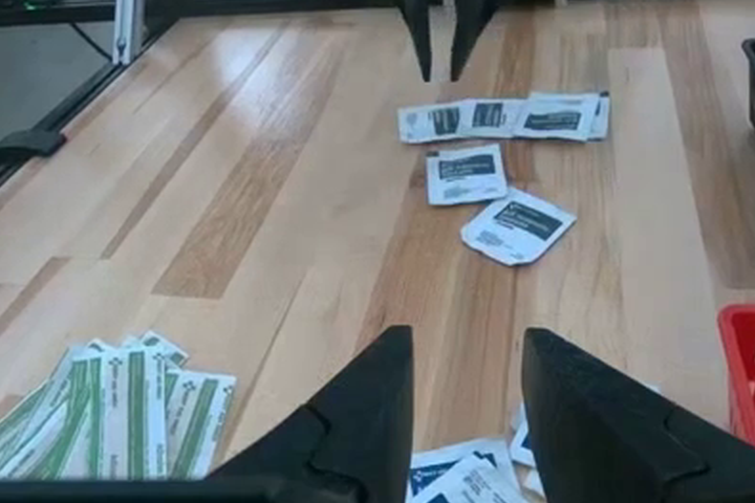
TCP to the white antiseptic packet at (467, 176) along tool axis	29.6 cm
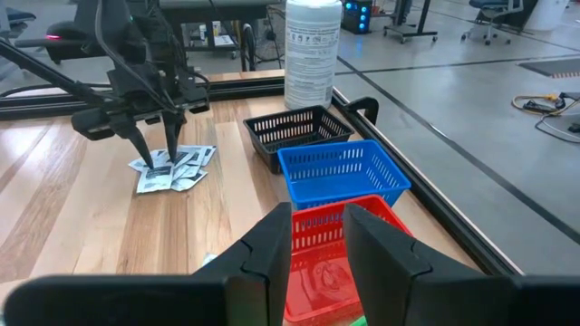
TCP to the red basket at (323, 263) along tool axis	17.7 cm
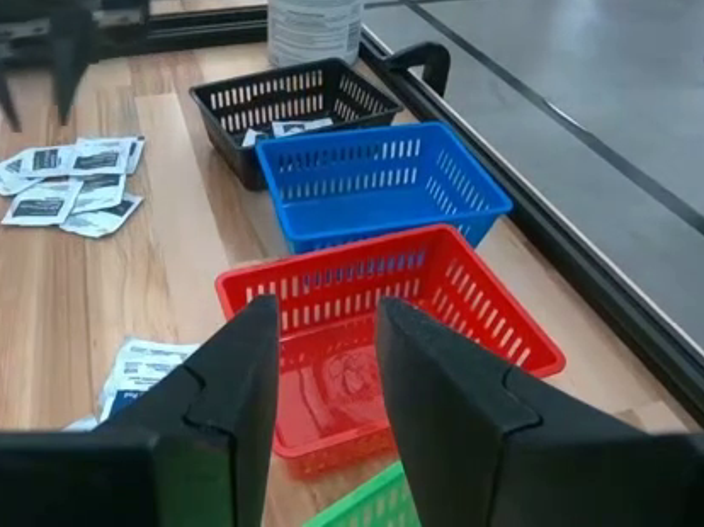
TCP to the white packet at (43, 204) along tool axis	31.9 cm
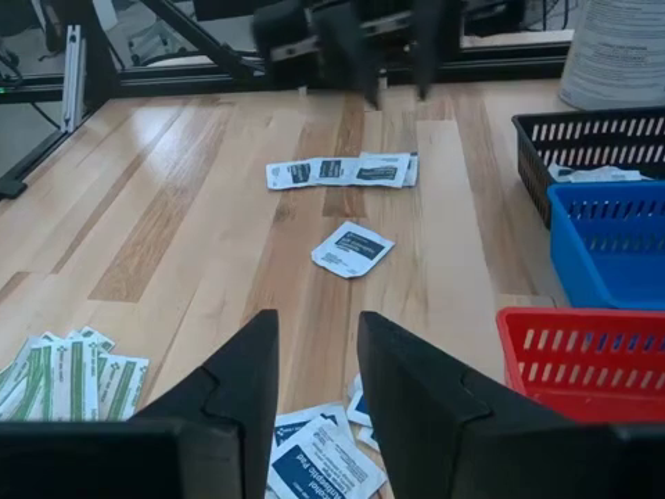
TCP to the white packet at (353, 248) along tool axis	24.7 cm
